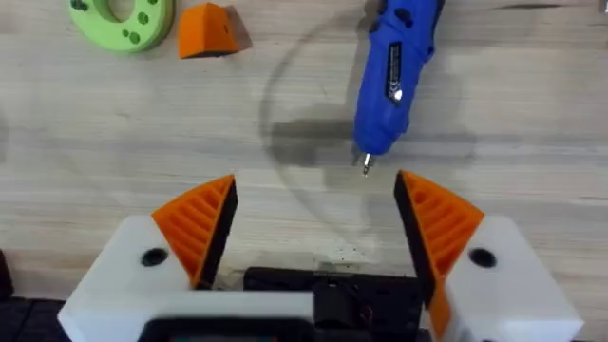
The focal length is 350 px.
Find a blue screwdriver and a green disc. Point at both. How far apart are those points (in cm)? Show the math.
Blue screwdriver: at (402, 31), depth ≈ 26.9 cm
Green disc: at (131, 36), depth ≈ 30.9 cm
Gap across the image ≈ 23.0 cm
Depth gap = 30.9 − 26.9 = 4.0 cm
Straight-line distance = √(gap across the image² + depth gap²) = √(23.0² + 4.0²) = 23.3 cm
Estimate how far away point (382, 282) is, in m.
0.38
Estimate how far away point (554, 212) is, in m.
0.35
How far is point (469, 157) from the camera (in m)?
0.34
